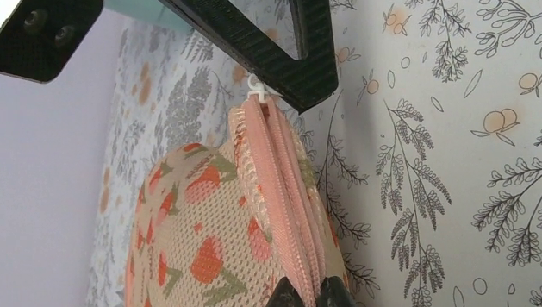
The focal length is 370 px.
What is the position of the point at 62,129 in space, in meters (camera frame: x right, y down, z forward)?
(-0.328, -0.037, 0.619)

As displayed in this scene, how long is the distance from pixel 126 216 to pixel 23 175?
0.619 ft

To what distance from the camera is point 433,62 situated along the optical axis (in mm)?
182

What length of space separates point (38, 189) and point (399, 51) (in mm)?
562

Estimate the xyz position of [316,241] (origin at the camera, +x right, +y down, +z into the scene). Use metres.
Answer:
(0.011, 0.021, 0.088)

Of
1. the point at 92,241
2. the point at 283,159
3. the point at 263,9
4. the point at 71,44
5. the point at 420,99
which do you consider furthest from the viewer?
the point at 92,241

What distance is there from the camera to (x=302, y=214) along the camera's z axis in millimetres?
92

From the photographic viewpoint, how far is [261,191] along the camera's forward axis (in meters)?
0.10

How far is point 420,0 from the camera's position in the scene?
0.20m

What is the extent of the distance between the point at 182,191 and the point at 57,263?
0.46 metres

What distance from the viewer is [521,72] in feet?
0.48

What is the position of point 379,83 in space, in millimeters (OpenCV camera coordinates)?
(62, -40, 207)

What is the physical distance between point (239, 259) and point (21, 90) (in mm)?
600

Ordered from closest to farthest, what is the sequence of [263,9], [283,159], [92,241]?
[283,159] < [263,9] < [92,241]

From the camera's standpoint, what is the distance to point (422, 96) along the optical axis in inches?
7.22

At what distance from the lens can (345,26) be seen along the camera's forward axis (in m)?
0.24

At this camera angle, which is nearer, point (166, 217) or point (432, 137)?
point (432, 137)

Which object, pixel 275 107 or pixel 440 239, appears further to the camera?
pixel 440 239

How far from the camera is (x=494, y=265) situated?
140mm

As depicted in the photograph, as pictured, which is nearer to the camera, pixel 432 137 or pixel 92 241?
pixel 432 137

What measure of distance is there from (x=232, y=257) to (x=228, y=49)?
0.248 ft

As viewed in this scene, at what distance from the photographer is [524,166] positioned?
139 mm
